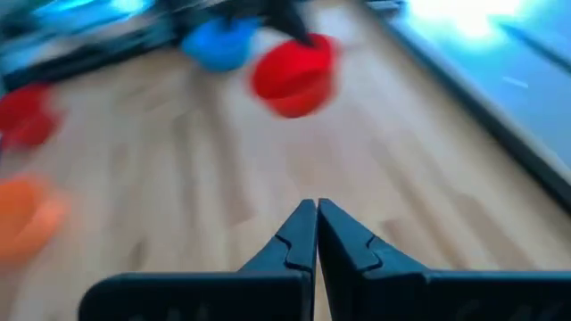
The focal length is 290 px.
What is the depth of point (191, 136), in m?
0.457
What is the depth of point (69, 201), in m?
0.420
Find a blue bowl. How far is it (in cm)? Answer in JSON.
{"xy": [217, 44], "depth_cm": 56.5}
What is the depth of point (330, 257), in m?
0.083
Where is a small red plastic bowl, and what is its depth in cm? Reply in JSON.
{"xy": [294, 72], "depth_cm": 38.6}
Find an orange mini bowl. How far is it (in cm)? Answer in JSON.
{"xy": [46, 205], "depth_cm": 37.7}
